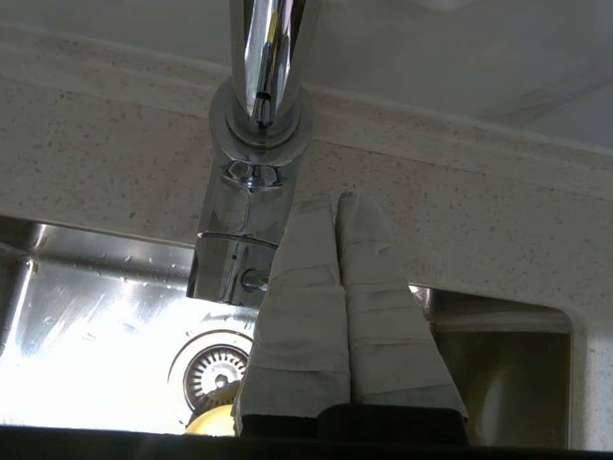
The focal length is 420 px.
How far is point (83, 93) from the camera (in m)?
0.250
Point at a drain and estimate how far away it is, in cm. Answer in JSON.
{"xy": [214, 371], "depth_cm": 44.9}
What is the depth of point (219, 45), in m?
0.213
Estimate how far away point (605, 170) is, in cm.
26.7
